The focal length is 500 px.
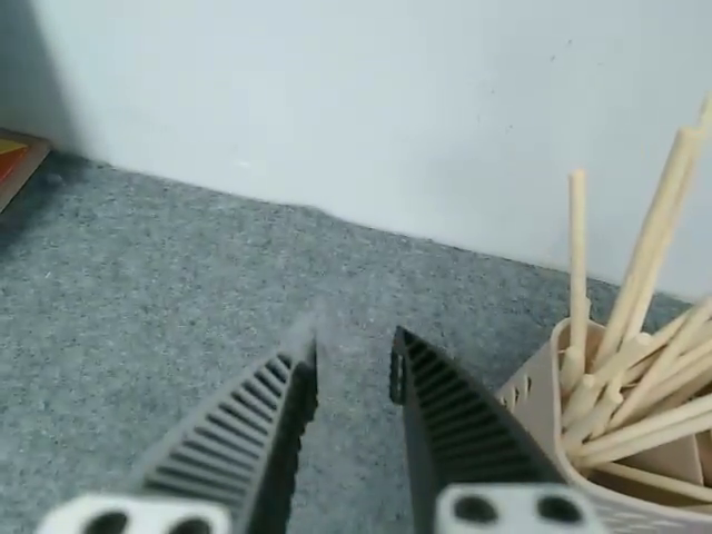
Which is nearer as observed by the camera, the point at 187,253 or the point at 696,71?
the point at 696,71

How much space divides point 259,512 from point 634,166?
36.4 centimetres

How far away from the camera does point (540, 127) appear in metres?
0.344

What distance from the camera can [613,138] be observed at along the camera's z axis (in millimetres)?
340

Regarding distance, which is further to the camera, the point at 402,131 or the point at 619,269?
the point at 619,269

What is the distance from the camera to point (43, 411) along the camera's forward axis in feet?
1.081

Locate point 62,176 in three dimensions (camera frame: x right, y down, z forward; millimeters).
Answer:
(-253, -81, 437)

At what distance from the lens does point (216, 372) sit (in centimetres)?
35.9

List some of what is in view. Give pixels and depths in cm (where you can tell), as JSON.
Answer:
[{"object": "pale wall", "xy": [389, 100], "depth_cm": 35.1}, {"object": "basket", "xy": [623, 491]}]

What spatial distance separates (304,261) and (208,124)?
0.133m

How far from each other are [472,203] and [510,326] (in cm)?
10.6

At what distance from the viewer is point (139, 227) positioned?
419 mm

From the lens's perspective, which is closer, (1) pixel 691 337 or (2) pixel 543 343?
(1) pixel 691 337

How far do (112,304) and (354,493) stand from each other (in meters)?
0.222

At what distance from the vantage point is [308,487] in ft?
1.068

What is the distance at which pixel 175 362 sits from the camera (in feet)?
1.179

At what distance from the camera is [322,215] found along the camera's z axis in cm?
45.1

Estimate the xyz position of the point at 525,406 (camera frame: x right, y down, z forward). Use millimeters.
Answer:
(81, 65, 238)
